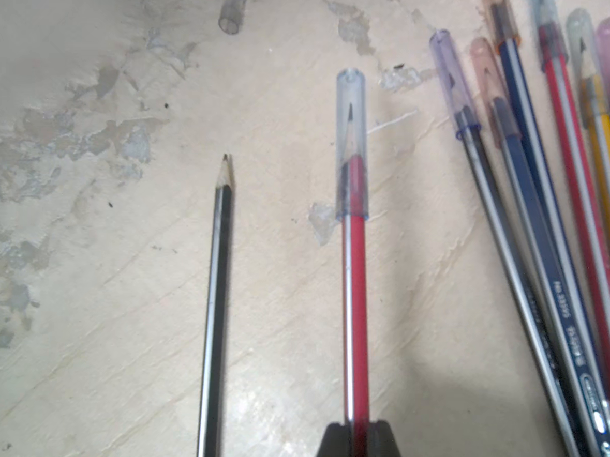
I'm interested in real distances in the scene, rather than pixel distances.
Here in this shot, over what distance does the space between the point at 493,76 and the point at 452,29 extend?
1.33 inches

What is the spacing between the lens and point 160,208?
180mm

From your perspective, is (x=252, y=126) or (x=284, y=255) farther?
(x=252, y=126)

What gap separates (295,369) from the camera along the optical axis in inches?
5.31

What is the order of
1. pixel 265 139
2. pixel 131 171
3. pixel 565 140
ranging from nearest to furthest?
pixel 565 140 < pixel 265 139 < pixel 131 171

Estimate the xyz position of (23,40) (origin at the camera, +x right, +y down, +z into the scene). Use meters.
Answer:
(-0.174, -0.109, 0.256)

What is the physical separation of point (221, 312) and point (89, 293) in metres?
0.072

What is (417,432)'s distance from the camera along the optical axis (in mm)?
114

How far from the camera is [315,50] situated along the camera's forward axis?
0.180 m

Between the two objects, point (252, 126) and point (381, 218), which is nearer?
point (381, 218)

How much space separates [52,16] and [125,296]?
19.0 cm

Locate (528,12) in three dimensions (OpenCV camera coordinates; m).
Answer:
(0.101, -0.091, 0.149)

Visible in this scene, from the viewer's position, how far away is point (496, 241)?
0.395ft

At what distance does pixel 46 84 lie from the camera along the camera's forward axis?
0.235 m

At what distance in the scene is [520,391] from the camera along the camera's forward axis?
10.7cm

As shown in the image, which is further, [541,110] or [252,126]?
[252,126]

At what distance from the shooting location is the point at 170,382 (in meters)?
0.151

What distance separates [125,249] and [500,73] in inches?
7.23

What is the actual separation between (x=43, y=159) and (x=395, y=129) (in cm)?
19.1

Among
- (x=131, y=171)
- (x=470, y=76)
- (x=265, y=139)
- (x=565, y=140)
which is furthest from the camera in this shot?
(x=131, y=171)

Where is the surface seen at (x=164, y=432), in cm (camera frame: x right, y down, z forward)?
(-5.5, 7.6, 14.5)

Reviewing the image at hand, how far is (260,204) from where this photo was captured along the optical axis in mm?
163

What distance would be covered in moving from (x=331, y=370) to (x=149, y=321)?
85 mm
